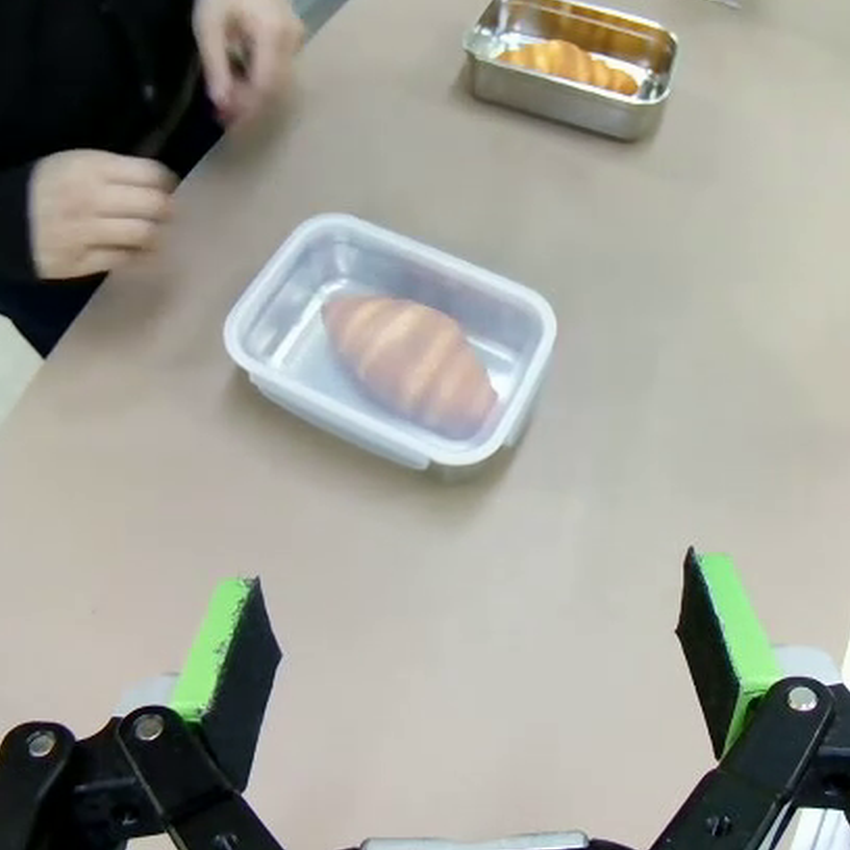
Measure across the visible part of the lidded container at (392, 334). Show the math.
Actual size ≈ 19.8 cm
Opposite edges: (251, 283), (530, 405)
Size in pixels = √((530 - 251)² + (405 - 283)²) = 305 px
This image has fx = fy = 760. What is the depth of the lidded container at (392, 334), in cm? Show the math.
Depth = focal length × actual size / size in pixels = 760 × 19.8 / 305 = 49.3 cm
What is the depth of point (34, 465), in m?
0.468
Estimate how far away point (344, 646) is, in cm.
42.2
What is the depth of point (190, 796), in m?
0.083
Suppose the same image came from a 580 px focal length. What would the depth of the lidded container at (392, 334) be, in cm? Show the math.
Depth = focal length × actual size / size in pixels = 580 × 19.8 / 305 = 37.7 cm
